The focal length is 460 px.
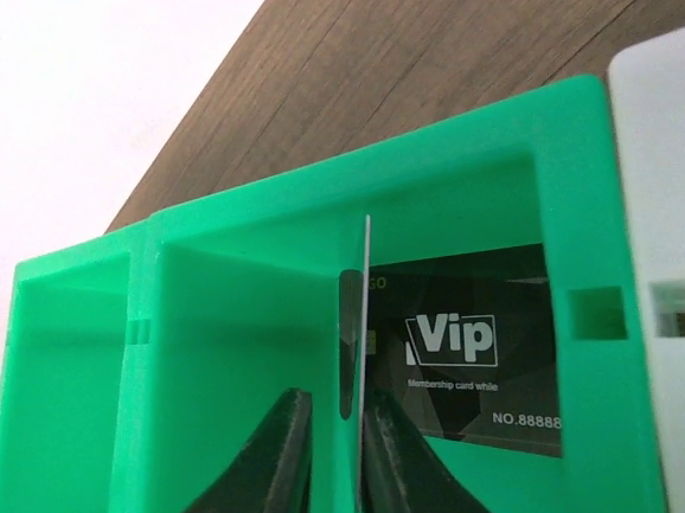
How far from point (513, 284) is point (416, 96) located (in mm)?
88

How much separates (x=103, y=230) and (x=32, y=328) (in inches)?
6.31

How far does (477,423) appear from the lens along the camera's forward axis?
136mm

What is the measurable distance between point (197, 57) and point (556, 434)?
0.266m

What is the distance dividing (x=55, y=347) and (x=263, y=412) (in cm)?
12.4

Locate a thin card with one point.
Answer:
(359, 322)

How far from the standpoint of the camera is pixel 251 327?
0.464 ft

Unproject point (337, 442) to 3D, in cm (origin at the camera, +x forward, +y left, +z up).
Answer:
(16.2, 0.2, -6.5)

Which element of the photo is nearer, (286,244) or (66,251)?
(286,244)

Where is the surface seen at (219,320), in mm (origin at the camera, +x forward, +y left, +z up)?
(133, 36, -19)

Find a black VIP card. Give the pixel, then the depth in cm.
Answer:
[486,346], 13.6 cm

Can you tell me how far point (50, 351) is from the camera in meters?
0.203

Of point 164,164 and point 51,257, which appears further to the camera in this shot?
point 164,164

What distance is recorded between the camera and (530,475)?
127 mm

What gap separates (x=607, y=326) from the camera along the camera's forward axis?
0.206ft

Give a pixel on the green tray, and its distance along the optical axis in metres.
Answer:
(367,204), 0.099 metres

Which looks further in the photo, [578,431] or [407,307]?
[407,307]

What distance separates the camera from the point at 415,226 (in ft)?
0.380

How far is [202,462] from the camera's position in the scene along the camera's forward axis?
121 mm

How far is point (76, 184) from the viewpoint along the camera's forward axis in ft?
0.997
